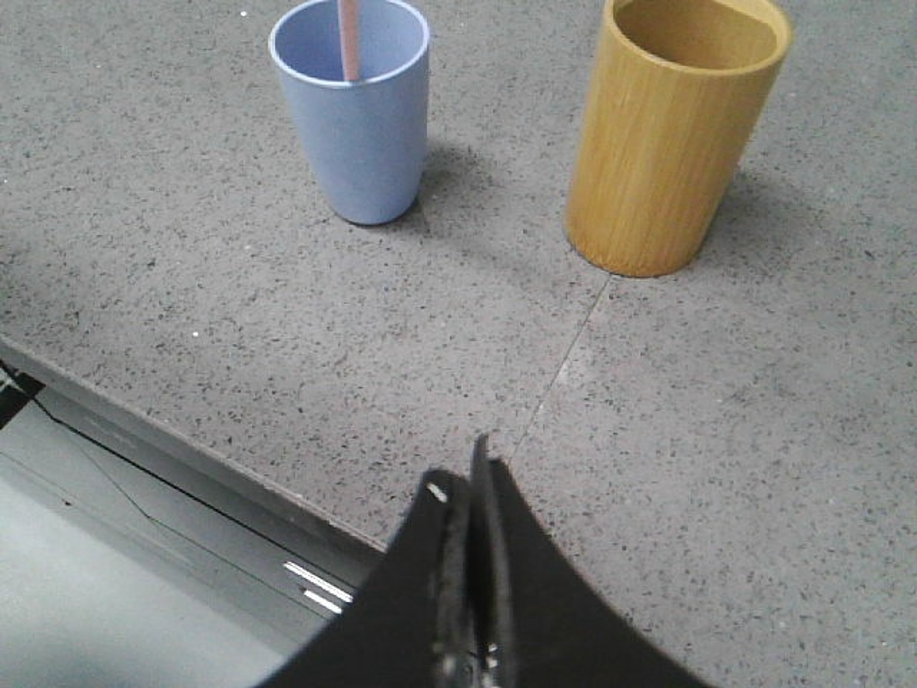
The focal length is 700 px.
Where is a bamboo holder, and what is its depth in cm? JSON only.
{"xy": [685, 70], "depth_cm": 29.0}
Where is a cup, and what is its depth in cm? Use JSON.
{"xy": [361, 129], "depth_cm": 34.6}
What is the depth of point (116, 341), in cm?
36.9
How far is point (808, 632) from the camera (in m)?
0.286
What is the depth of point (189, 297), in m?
0.387
